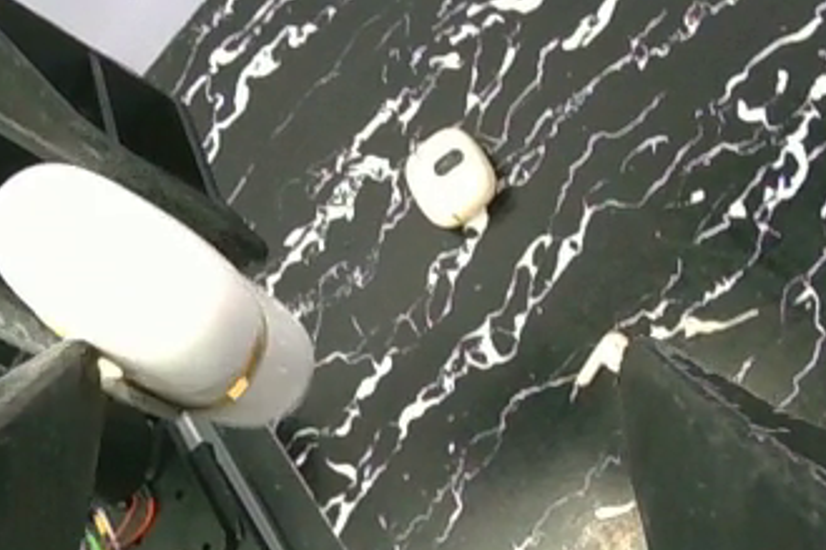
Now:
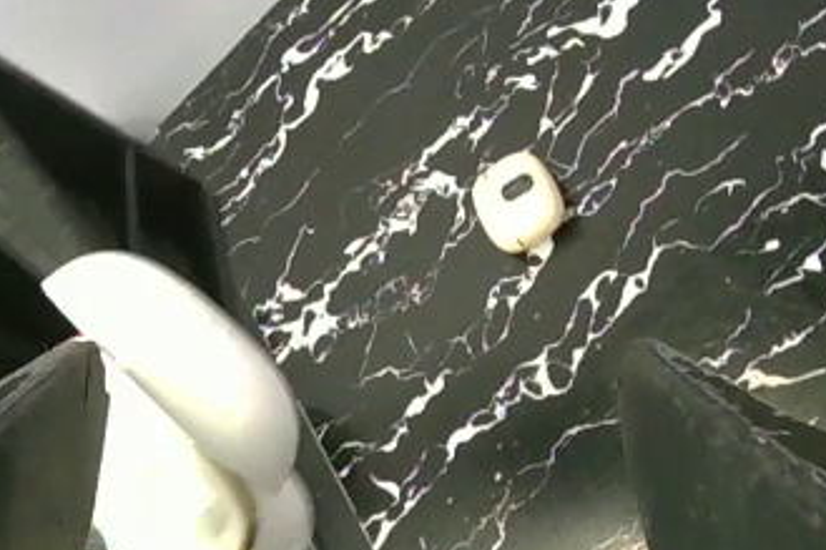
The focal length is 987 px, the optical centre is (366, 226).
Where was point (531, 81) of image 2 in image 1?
[455, 60]
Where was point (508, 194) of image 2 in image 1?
[440, 170]
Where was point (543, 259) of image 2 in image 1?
[479, 232]
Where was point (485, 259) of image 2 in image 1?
[423, 237]
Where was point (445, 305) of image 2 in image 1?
[387, 285]
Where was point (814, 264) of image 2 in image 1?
[739, 211]
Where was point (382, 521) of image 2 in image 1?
[341, 504]
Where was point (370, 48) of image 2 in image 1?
[296, 42]
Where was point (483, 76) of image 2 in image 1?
[408, 59]
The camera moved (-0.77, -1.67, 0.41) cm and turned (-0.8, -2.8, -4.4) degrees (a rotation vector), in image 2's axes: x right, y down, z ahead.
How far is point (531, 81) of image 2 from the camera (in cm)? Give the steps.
Match in image 1: (455, 60)
Lens distortion: small
Corrected for the turn = (455, 60) rotated by (0.8, 2.8, 4.4) degrees = (517, 54)
Shift in y = 54 - 81 = -27 px
Pixels from centre = 54 - 226 = -172 px
Depth = (focal length * move down - pixels from centre * move ahead) / shift = (987 * (-1.67) - (-172) * 0.41) / (-27) = (-1648.29 - (-70.52)) / (-27) = -1577.77 / (-27) = 58.4 cm
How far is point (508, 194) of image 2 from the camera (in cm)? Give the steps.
Match in image 1: (440, 170)
Lens distortion: small
Corrected for the turn = (440, 170) rotated by (0.8, 2.8, 4.4) degrees = (493, 164)
Shift in y = 164 - 194 = -30 px
Pixels from centre = 164 - 226 = -62 px
Depth = (focal length * move down - pixels from centre * move ahead) / shift = (987 * (-1.67) - (-62) * 0.41) / (-30) = (-1648.29 - (-25.42)) / (-30) = -1622.87 / (-30) = 54.1 cm
